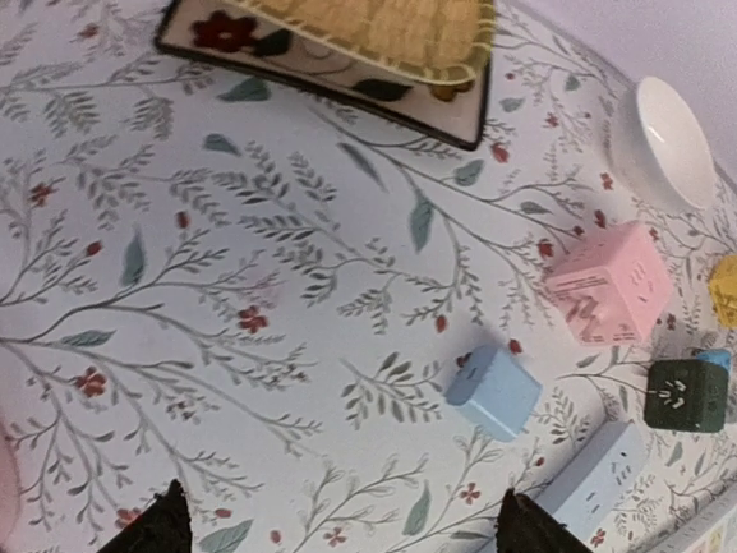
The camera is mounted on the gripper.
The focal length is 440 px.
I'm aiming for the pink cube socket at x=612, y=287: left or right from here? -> Right.
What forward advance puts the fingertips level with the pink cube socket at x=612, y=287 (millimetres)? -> 144 millimetres.
